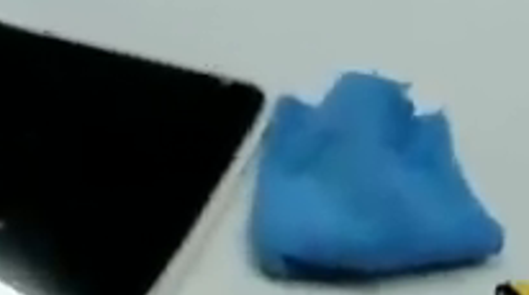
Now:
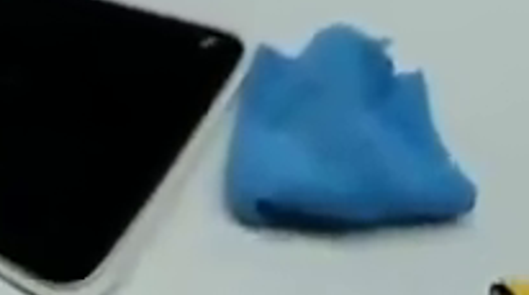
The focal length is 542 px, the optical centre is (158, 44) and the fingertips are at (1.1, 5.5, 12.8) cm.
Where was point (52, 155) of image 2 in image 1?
[75, 211]
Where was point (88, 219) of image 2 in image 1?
[114, 277]
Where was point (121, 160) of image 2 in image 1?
[145, 216]
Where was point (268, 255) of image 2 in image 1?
out of view
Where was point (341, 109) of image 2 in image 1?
[363, 156]
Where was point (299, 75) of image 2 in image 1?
[320, 124]
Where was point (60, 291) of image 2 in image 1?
out of view
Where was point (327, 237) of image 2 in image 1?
[353, 286]
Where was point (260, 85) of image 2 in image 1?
[282, 135]
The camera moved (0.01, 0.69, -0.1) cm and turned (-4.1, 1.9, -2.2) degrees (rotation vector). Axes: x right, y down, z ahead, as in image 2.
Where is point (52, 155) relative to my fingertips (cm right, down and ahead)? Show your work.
Same point in image 1: (75, 211)
Lens distortion: too large to triangulate
Depth by eye ≈ 22.8 cm
Right of the camera ≈ -4.6 cm
Down from the camera ≈ 4.8 cm
Offset = (right, down, depth) - fingertips = (-4.6, 4.8, 22.8) - (1.1, 5.5, 12.8) = (-5.7, -0.7, 10.0) cm
Between the fingers? no
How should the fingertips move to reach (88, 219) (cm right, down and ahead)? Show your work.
Same point in image 1: (114, 277)
Lens distortion: too large to triangulate
Depth by eye ≈ 20.1 cm
Right of the camera ≈ -2.7 cm
Down from the camera ≈ 6.8 cm
Offset = (right, down, depth) - fingertips = (-2.7, 6.8, 20.1) - (1.1, 5.5, 12.8) = (-3.8, 1.3, 7.3) cm
Between the fingers? no
